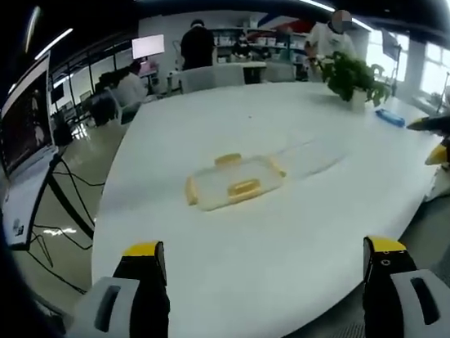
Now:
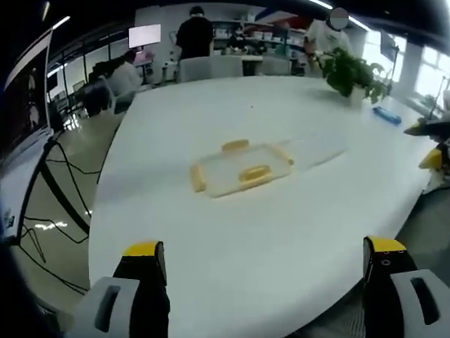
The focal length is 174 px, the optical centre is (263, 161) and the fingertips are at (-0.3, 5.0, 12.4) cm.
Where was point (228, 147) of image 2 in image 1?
[221, 161]
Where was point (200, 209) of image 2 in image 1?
[193, 222]
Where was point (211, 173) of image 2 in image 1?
[205, 186]
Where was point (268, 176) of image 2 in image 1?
[258, 190]
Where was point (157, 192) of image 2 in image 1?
[155, 205]
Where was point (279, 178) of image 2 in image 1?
[272, 190]
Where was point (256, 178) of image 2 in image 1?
[246, 191]
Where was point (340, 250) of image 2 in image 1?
[339, 257]
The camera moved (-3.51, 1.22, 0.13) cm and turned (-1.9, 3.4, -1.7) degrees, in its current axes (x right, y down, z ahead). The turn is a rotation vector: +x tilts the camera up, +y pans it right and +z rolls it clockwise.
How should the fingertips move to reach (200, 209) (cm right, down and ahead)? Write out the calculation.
Match in image 1: (193, 222)
Lens distortion: too large to triangulate
Depth by eye ≈ 25.8 cm
Right of the camera ≈ -10.2 cm
Down from the camera ≈ 7.8 cm
Offset = (right, down, depth) - fingertips = (-10.2, 7.8, 25.8) - (-0.3, 5.0, 12.4) = (-9.9, 2.8, 13.4) cm
Between the fingers? no
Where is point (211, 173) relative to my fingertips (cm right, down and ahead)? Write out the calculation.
Match in image 1: (205, 186)
Lens distortion: too large to triangulate
Depth by eye ≈ 32.6 cm
Right of the camera ≈ -10.1 cm
Down from the camera ≈ 2.4 cm
Offset = (right, down, depth) - fingertips = (-10.1, 2.4, 32.6) - (-0.3, 5.0, 12.4) = (-9.8, -2.6, 20.2) cm
Between the fingers? no
